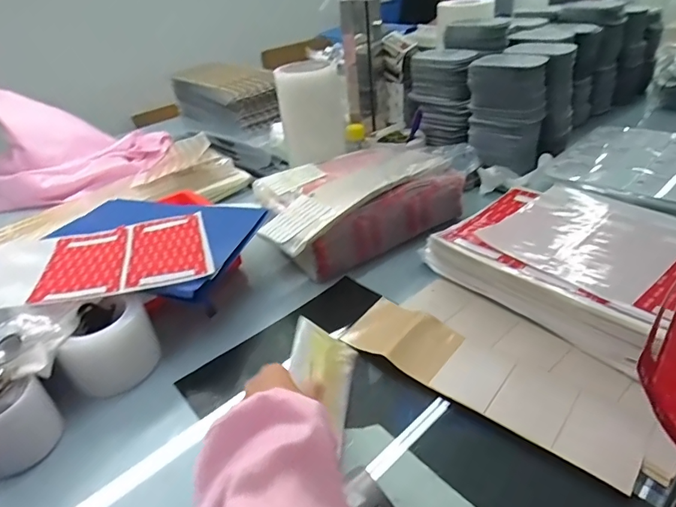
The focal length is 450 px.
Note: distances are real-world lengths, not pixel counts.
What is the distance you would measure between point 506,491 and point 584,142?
70.9 cm

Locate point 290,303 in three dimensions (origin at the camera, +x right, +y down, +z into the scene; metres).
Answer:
(-0.069, 0.073, 0.666)

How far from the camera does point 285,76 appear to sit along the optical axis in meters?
0.85

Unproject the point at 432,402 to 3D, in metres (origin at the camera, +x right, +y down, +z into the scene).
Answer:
(0.105, 0.165, 0.503)

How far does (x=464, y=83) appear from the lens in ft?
3.03

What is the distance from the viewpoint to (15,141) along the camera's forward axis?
3.431ft

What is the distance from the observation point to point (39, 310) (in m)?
0.53

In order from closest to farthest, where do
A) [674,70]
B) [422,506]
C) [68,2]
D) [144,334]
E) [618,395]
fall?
[422,506], [618,395], [144,334], [674,70], [68,2]

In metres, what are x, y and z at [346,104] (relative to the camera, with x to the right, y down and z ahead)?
(0.020, -0.347, 1.058)

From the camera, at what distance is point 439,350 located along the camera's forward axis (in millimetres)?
555

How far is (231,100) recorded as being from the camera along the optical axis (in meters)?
1.24

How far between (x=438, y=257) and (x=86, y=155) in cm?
91.1

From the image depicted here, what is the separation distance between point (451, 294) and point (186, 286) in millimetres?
363

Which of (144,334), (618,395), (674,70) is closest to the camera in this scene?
(618,395)

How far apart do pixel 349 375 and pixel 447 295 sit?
8.05 inches

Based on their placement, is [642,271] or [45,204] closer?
[642,271]

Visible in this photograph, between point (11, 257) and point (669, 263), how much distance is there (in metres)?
0.88

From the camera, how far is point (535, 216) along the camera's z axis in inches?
26.27

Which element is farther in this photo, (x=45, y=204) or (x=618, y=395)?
(x=45, y=204)

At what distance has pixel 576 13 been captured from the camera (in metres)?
1.35

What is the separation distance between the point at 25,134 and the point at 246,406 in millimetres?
1031

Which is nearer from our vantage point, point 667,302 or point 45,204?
point 667,302

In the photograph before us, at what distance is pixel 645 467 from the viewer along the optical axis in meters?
0.42
